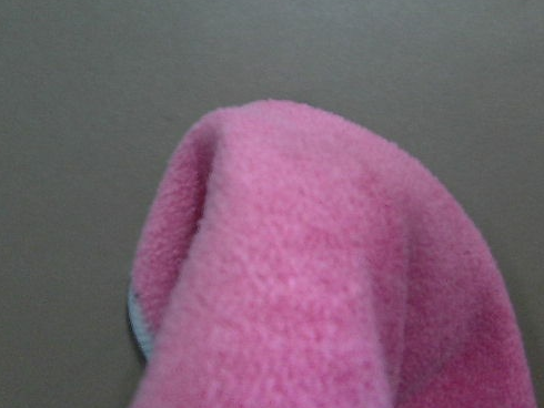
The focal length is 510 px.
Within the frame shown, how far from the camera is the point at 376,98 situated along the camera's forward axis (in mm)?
160

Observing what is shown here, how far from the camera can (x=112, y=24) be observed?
15.4 centimetres

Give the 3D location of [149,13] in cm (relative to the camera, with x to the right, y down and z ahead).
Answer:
(-3.7, -5.7, 15.5)

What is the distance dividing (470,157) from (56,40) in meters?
0.133

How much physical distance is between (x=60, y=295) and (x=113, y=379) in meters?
0.030

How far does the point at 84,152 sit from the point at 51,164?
0.033 feet

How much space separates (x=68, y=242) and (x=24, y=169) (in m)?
0.025

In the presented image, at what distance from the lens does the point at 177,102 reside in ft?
0.513

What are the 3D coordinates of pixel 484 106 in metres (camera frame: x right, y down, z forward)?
(0.069, -0.032, 0.163)

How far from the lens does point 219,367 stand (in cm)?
8.6

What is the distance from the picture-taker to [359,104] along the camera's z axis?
16.0 centimetres

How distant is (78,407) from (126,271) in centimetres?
4.3

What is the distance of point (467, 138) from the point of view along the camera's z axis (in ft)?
0.535

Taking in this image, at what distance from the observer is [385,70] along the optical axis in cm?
16.0

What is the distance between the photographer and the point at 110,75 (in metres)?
0.155

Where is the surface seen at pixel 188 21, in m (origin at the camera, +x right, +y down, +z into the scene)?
(-0.025, -0.056, 0.156)

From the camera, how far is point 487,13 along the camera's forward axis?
16.2 centimetres

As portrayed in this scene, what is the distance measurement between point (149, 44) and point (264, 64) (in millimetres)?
35
